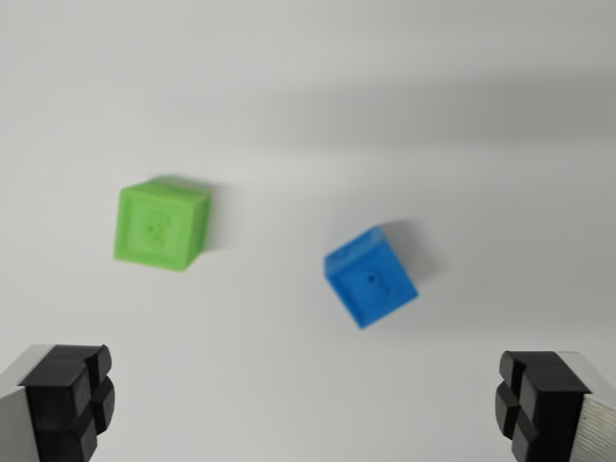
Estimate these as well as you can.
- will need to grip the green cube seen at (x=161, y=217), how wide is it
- 0.069 m
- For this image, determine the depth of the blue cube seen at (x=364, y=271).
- 0.371 m
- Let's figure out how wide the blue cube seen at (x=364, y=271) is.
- 0.052 m
